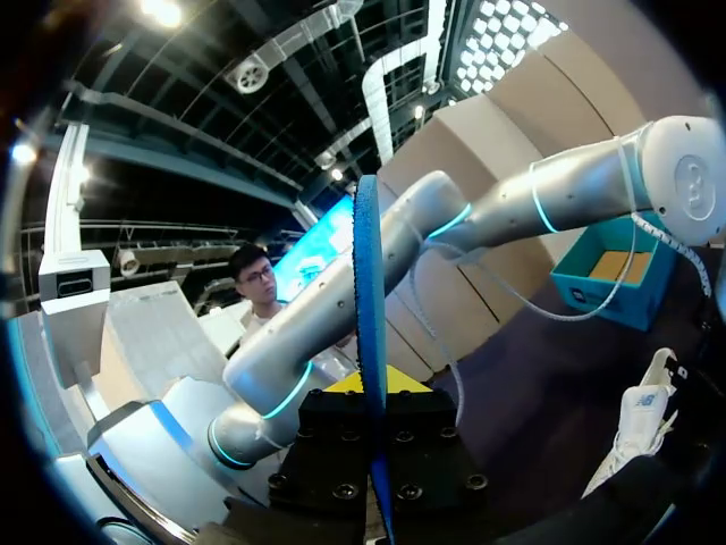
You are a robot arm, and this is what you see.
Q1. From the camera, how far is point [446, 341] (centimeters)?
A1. 211.5 cm

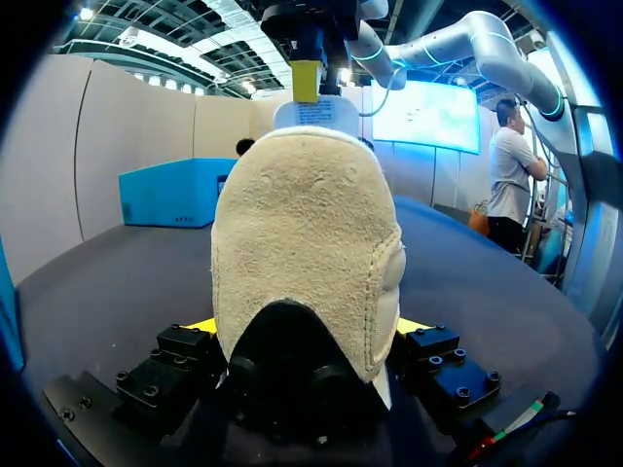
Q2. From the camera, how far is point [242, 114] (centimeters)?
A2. 222.4 cm

